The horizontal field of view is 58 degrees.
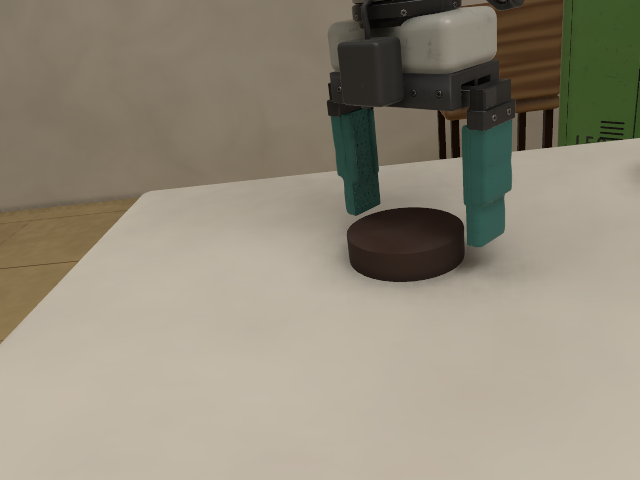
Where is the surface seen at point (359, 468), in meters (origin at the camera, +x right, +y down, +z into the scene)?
(0.016, 0.092, 0.233)

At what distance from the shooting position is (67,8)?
280.7 centimetres

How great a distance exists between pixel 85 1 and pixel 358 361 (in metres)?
3.006

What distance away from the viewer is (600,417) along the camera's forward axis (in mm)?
242

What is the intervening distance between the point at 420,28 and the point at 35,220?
3.155 meters

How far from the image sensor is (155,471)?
0.245 meters

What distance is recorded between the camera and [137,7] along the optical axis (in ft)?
9.163

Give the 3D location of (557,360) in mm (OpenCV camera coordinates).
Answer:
(115, 58, 279)

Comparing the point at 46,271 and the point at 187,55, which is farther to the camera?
the point at 187,55

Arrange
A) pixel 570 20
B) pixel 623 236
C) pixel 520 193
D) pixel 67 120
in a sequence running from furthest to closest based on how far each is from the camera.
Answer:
1. pixel 67 120
2. pixel 570 20
3. pixel 520 193
4. pixel 623 236

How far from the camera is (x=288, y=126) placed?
9.848ft

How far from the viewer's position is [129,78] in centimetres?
293.2

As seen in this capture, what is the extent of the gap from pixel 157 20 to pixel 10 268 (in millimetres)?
1353

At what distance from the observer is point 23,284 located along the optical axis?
231.2 cm

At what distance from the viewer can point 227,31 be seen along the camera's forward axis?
2.822 metres

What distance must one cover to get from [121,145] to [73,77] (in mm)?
404

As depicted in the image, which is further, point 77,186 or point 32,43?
point 77,186

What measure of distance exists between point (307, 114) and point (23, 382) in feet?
9.033

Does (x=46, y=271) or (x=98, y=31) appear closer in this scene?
(x=46, y=271)

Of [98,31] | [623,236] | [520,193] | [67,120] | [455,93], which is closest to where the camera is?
[455,93]

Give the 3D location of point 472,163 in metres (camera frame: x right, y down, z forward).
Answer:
(0.087, -0.044, 0.329)

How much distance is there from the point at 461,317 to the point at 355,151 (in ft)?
0.470

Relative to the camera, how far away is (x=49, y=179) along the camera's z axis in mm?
3171
